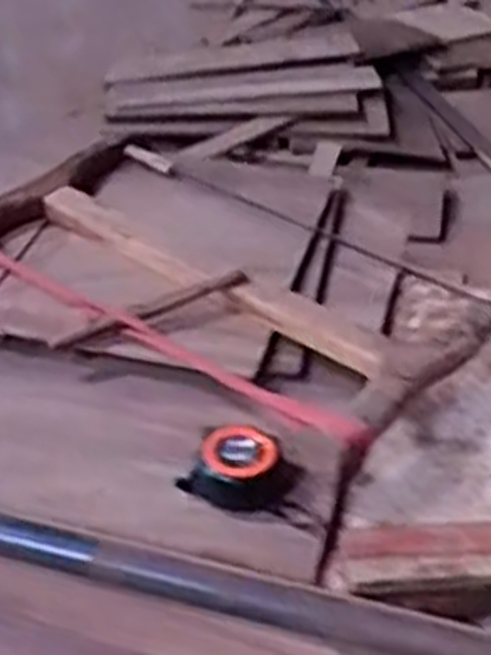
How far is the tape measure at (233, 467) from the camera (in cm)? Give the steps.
Edges: (175, 482), (290, 481)
Physical size ≈ 8.3 cm
Apparent size = sqrt((290 - 175)^2 + (482 - 481)^2) = 115 px
Focal length ≈ 1100 px
Depth = focal length * physical size / apparent size = 1100 * 8.3 / 115 = 79.4 cm
